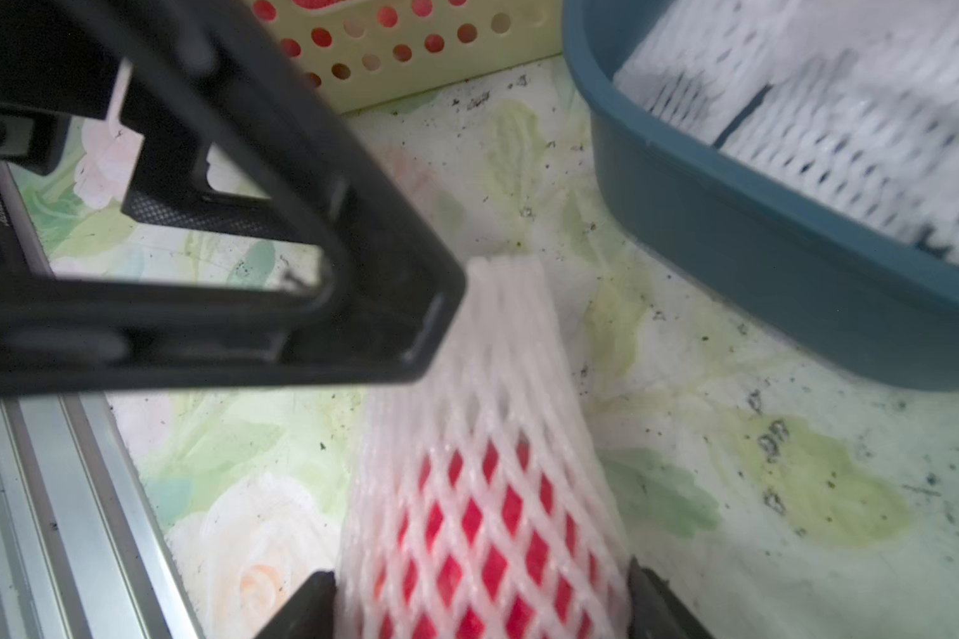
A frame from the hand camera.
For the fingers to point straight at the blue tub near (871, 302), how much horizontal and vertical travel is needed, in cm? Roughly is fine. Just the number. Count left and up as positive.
[-8, +5]
